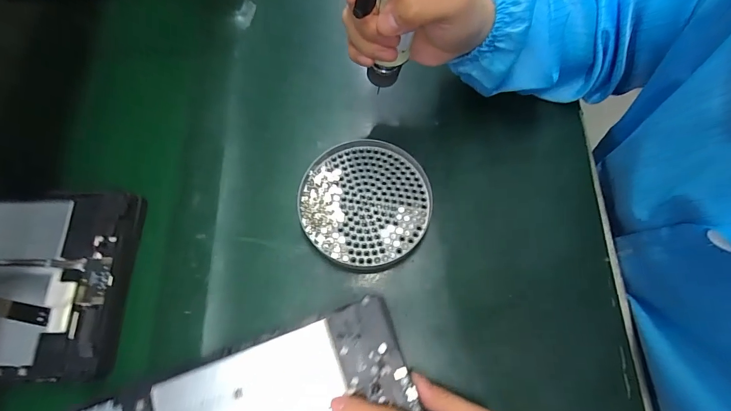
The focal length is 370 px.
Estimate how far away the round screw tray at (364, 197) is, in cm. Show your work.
Edges: (297, 204), (432, 204)
Real span ≈ 12.0 cm
Span in the image = 432 − 297 = 135 px
Depth = focal length × real span / span in the image = 370 × 12.0 / 135 = 32.9 cm
